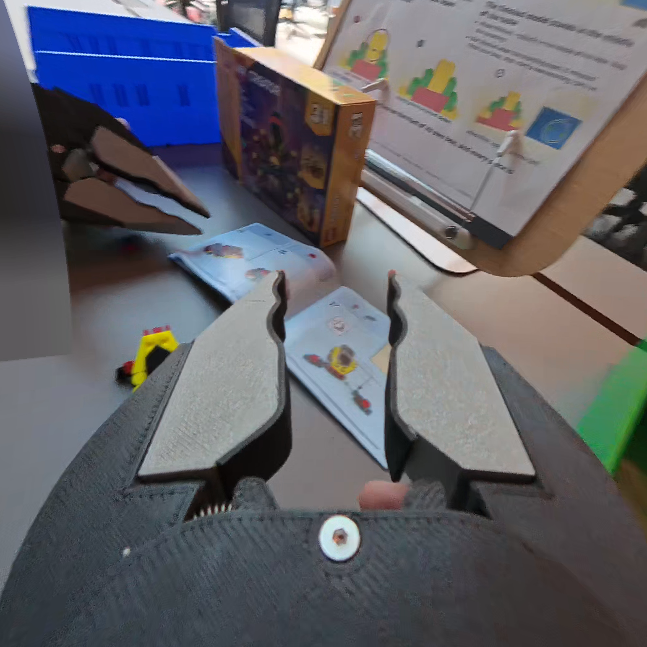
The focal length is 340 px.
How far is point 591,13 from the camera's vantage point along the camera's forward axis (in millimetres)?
227

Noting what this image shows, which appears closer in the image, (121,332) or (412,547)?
(412,547)

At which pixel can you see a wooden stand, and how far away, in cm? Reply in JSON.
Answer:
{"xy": [589, 208], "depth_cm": 24.0}

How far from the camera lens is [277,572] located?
0.048 meters

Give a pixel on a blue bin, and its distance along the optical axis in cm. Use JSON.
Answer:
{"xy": [123, 77], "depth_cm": 37.6}

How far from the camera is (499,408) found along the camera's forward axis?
7.5 cm

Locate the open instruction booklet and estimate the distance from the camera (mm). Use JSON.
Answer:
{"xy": [327, 343], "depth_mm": 273}

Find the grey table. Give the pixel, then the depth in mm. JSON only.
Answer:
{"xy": [22, 448], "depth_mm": 201}

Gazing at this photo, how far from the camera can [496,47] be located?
265mm

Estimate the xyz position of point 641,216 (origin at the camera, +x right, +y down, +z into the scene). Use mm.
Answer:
(1824, -623, 1816)

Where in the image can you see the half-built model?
(151, 356)

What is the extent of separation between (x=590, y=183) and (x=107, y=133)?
374 millimetres

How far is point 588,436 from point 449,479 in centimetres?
18.7

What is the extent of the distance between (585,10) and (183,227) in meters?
0.360

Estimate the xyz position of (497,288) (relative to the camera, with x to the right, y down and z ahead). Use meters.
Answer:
(0.191, -0.041, 0.359)

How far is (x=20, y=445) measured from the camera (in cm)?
20.2

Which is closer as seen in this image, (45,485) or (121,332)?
(45,485)

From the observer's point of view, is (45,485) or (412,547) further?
(45,485)

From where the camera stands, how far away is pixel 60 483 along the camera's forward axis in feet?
0.212

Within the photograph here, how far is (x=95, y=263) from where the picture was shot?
30.0cm

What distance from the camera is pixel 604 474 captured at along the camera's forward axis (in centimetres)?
6.2

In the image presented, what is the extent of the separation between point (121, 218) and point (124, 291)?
0.194ft
